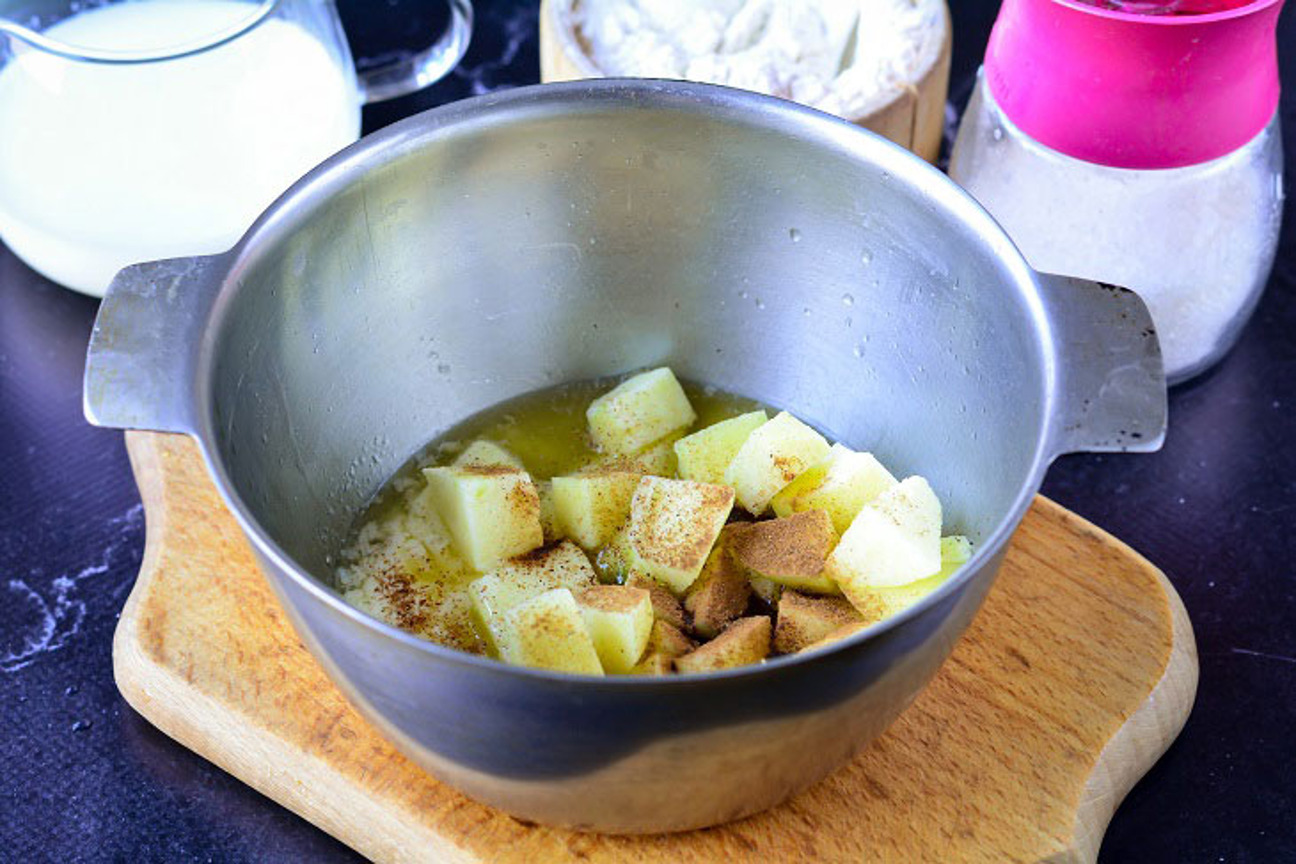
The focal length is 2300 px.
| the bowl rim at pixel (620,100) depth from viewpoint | 0.524 m |
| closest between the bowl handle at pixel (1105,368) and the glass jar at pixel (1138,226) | The bowl handle |
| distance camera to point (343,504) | 0.540 m |
